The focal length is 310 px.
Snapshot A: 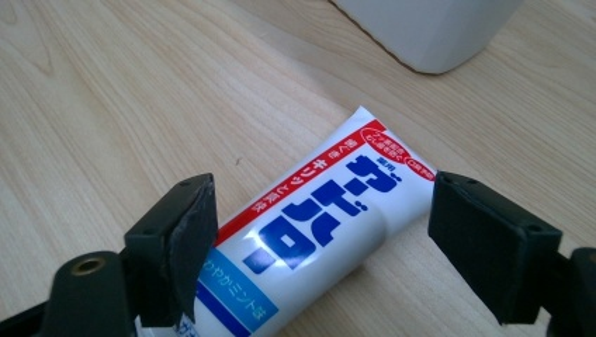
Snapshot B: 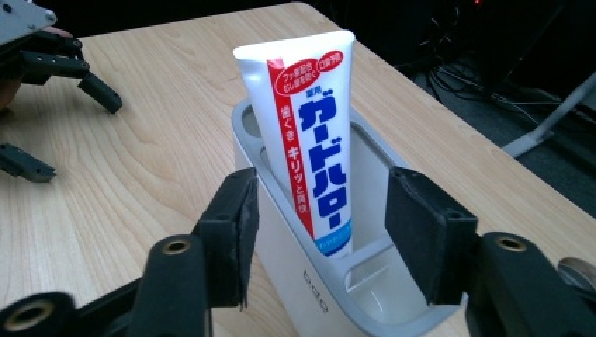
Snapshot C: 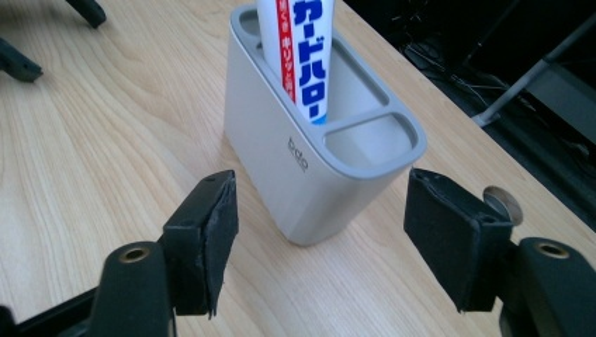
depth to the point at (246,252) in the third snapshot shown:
233 mm
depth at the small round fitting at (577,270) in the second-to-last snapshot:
277 mm
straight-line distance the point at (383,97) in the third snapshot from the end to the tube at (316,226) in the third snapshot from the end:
97 mm
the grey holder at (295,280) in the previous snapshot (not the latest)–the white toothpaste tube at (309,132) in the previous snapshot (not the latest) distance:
79 mm
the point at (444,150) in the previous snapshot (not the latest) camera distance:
352 mm
